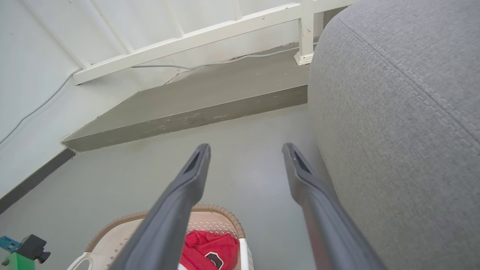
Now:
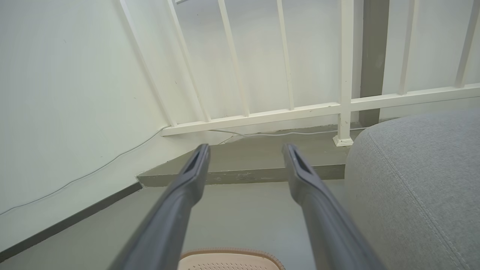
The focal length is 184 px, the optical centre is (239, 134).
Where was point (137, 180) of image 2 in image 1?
[64, 146]
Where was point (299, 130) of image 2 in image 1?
[255, 53]
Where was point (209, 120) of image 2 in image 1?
[131, 51]
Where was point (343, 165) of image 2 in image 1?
[306, 87]
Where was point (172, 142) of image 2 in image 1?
[95, 91]
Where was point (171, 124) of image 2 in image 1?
[82, 66]
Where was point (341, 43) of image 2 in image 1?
out of view
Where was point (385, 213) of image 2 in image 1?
[373, 134]
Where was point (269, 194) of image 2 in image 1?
[224, 134]
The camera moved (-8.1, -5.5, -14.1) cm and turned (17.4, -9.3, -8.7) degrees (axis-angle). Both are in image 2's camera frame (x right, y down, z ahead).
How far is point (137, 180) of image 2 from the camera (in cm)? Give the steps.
Match in image 1: (64, 146)
Lens distortion: too large to triangulate
Estimated depth ≈ 94.1 cm
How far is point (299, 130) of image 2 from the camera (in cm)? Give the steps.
Match in image 1: (255, 53)
Lens distortion: small
Without the rotation = (255, 53) rotated by (-17.4, 9.3, 8.7) degrees = (291, 117)
Parallax in y = 117 − 130 = -13 px
Pixels from centre = 117 − 134 = -17 px
Depth = (focal length × move down − pixels from centre × move ahead) / parallax = (184 × (-5.5) − (-17) × (-14.1)) / (-13) = (-1012 − 239.7) / (-13) = -1251.7 / (-13) = 96.3 cm
